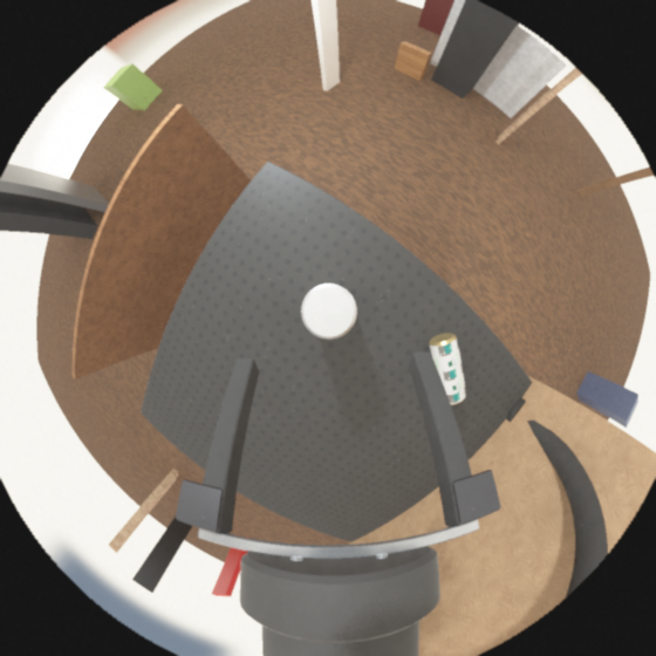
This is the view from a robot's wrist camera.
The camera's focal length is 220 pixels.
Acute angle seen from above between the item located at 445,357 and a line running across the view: 70 degrees
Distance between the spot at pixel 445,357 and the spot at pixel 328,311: 226 millimeters
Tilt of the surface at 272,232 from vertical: 90 degrees
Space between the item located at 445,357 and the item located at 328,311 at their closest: 153 millimeters
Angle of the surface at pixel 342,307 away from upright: 90 degrees
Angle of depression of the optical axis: 80 degrees
